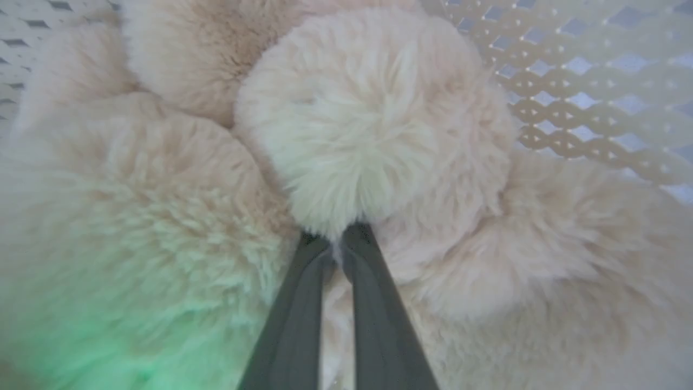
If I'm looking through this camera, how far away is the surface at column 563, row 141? About 17.6 cm.
